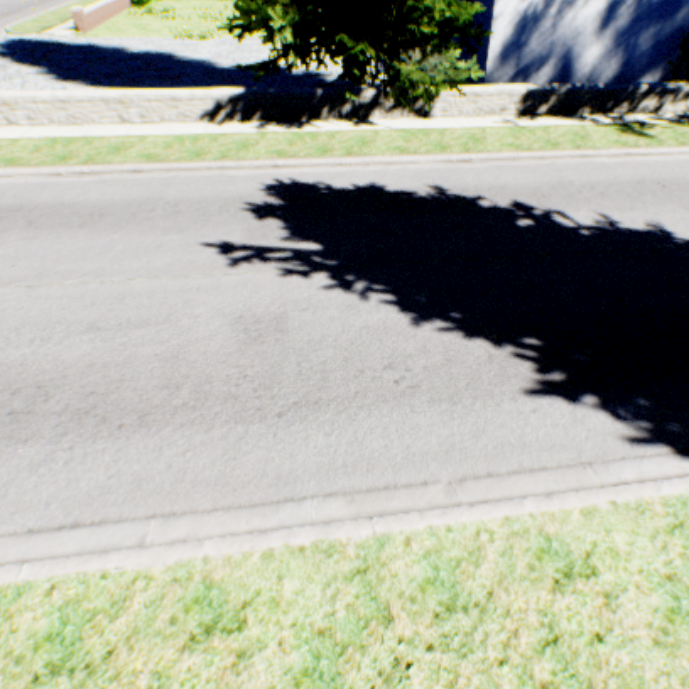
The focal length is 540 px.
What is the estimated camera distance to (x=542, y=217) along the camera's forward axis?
9.39 m

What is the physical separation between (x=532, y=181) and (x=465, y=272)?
13.8ft

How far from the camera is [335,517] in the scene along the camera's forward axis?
185 inches

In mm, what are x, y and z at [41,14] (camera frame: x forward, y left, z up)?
(28974, 15448, 17021)

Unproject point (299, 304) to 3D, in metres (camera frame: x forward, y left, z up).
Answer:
(7.29, 0.57, 0.53)

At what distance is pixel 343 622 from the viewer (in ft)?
12.7

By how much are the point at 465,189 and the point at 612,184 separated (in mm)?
3094

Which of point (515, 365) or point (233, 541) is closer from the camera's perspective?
point (233, 541)

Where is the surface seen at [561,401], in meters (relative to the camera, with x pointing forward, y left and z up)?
(5.72, -2.38, -0.61)

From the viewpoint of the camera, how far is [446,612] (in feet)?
12.8

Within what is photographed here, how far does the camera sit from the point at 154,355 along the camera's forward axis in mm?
6503

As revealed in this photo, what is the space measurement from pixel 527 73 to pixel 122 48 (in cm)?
1591

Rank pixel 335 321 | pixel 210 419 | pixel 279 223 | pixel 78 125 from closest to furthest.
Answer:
pixel 210 419
pixel 335 321
pixel 279 223
pixel 78 125

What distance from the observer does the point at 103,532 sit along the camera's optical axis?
4.67m

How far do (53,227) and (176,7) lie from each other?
99.4 ft

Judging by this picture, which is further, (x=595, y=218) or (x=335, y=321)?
(x=595, y=218)

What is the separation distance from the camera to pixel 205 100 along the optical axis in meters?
13.3

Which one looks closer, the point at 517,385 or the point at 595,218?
the point at 517,385

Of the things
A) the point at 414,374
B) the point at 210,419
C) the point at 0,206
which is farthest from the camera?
the point at 0,206

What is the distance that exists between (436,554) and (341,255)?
5.16 m

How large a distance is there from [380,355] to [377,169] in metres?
6.26

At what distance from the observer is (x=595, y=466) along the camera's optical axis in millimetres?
5008

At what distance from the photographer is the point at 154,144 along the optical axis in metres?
12.3
